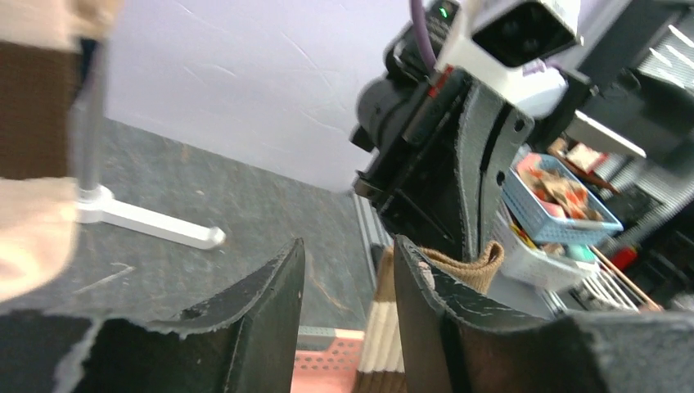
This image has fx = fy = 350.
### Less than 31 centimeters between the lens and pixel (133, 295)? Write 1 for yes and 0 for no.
0

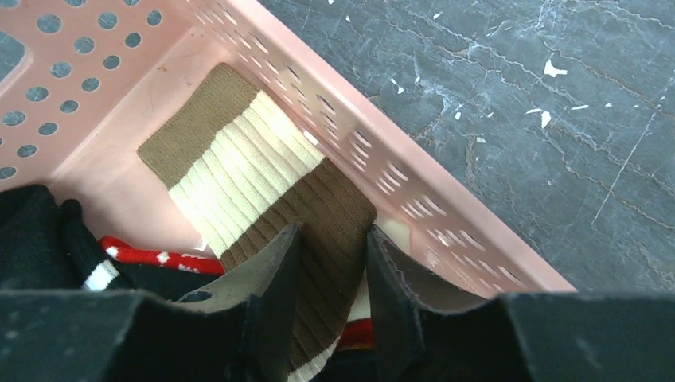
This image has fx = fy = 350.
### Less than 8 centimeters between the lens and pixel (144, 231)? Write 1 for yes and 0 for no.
0

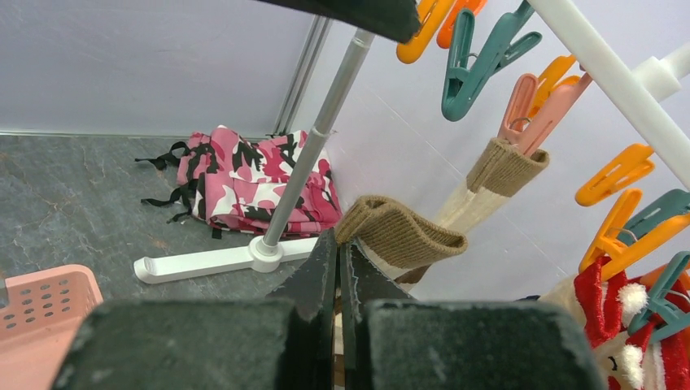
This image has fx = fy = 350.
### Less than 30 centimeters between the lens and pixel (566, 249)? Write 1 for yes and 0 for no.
0

